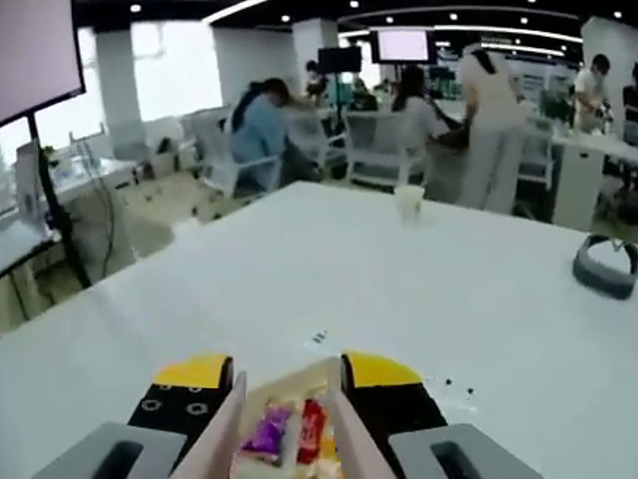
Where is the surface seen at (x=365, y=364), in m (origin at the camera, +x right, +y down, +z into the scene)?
(0.016, 0.042, 0.098)

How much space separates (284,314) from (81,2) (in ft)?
14.814

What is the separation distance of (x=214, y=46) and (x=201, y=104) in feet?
3.833

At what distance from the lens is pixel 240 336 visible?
0.449m

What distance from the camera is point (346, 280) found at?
56.7cm

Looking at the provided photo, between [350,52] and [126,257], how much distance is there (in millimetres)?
3177

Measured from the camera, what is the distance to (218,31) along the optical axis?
174.80 inches

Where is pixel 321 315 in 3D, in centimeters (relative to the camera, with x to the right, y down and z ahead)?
(0.5, 12.2, 48.5)

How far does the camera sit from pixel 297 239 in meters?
0.717

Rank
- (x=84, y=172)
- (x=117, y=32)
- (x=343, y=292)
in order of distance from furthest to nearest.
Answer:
(x=117, y=32) → (x=84, y=172) → (x=343, y=292)

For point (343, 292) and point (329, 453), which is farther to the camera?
point (343, 292)

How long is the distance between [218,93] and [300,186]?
4864 millimetres

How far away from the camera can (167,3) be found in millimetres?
3255

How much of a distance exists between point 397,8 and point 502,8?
1.939 m

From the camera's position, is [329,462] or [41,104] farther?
[41,104]

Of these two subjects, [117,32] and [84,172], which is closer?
[84,172]

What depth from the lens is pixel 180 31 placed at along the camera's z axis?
3.958 m

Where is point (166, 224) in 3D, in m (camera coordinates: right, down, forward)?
(-1.454, -0.121, 2.707)

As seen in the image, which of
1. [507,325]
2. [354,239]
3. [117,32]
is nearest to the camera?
[507,325]

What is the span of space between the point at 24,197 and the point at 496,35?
6922 millimetres

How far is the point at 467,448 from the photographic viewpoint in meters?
0.052

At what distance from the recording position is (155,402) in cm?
6.7

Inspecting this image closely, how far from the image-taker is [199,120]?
189.5cm
